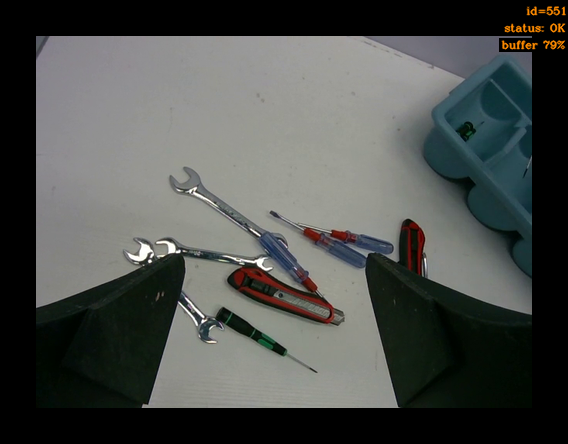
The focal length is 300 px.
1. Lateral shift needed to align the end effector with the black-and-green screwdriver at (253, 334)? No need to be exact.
I'd say 3 cm to the left.
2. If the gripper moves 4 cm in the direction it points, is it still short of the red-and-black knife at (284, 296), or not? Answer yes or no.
yes
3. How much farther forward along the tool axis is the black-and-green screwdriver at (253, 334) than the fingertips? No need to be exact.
About 5 cm, forward only.
